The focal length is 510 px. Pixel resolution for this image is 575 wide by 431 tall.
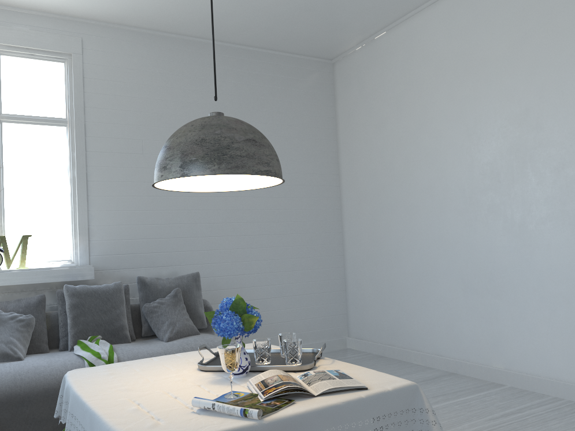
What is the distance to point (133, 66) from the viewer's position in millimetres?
5401

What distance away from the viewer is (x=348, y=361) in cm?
562

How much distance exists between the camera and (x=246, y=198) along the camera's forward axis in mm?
5916

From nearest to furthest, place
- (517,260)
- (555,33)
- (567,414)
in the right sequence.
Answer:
(567,414) < (555,33) < (517,260)

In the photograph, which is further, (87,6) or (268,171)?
(87,6)

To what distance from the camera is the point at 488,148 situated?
181 inches

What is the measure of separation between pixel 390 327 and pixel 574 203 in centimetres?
251

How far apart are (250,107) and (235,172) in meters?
4.11

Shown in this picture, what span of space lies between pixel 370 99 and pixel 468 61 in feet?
4.74

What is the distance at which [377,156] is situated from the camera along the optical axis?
5914 mm

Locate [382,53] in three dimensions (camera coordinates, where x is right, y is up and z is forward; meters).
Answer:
(1.08, 1.83, 5.82)

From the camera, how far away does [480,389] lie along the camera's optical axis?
433 centimetres

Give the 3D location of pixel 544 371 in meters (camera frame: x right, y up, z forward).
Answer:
(2.09, -1.27, 4.12)

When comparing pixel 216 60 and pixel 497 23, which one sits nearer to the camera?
pixel 497 23

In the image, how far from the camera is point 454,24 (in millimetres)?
4915

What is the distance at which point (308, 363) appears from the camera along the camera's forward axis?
247 centimetres

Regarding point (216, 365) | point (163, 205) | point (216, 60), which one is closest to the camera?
point (216, 365)

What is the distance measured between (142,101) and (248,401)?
13.9 ft

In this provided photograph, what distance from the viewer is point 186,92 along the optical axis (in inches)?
223

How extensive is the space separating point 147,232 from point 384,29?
3.41m

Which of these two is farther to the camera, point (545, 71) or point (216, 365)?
point (545, 71)

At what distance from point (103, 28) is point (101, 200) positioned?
1768 mm

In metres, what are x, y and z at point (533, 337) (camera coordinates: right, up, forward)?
(2.04, -1.01, 4.20)
